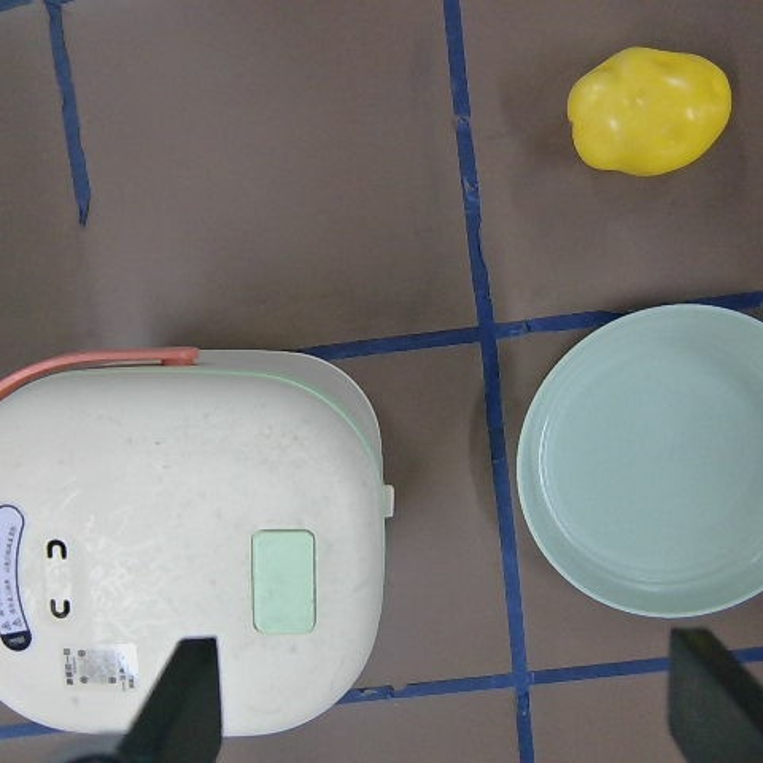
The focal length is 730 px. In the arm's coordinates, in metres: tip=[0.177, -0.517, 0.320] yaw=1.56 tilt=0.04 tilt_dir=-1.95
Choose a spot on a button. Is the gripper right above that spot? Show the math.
Button: pixel (283, 580)
Going straight down, the gripper lands at: (423, 431)
Gap right in the image ≈ -0.061 m
Gap up in the image ≈ -0.034 m
Image right, in the arm's axes = (cos(yaw), sin(yaw)) = (cos(1.56), sin(1.56)) = (0.011, 1.000)
Image up, in the arm's axes = (-sin(yaw), cos(yaw)) = (-1.000, 0.011)
Move = gap right × image right + gap up × image up = -0.061 × (0.011, 1.000) + (-0.034) × (-1.000, 0.011) = (0.033, -0.061) m
Goal = tip + move = (0.177, -0.517) + (0.033, -0.061) = (0.210, -0.578) m
Length of the move = √(0.033² + (-0.061)²) = 0.069 m
Lined up (within 0.02 m)? 0.069 ≥ 0.02, so no
